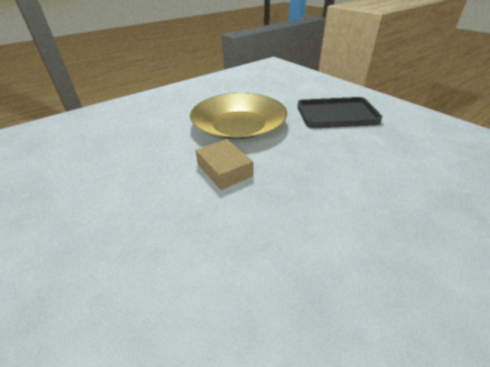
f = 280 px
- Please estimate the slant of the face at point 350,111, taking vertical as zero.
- roughly 90 degrees
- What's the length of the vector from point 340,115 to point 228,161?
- roughly 249 mm
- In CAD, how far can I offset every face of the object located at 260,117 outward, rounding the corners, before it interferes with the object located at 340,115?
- roughly 32 mm
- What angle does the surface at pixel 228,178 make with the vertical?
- roughly 0 degrees
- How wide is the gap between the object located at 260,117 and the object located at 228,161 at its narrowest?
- roughly 9 mm
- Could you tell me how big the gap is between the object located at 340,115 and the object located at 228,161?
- roughly 147 mm
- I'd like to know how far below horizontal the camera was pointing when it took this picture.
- roughly 40 degrees
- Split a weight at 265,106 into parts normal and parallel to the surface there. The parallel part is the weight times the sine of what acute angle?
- roughly 32 degrees
